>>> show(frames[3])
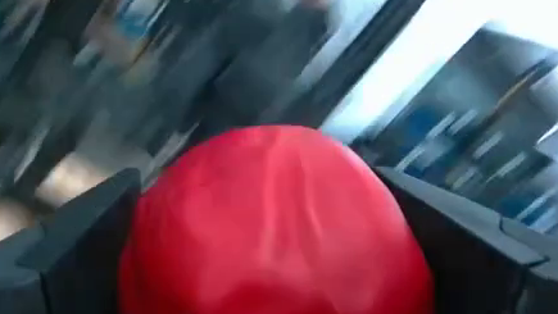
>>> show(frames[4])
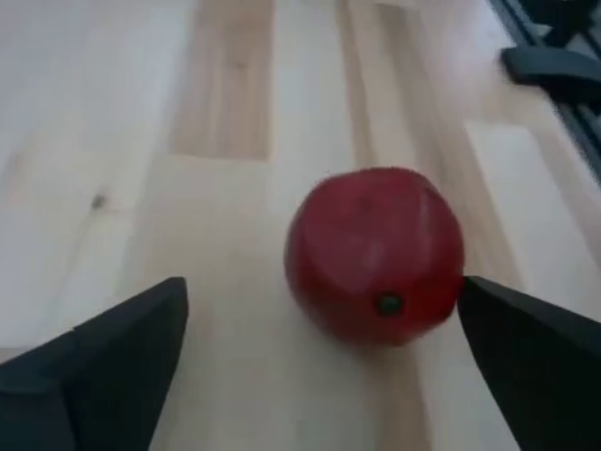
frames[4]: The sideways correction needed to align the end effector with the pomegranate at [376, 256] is 1 centimetre right.
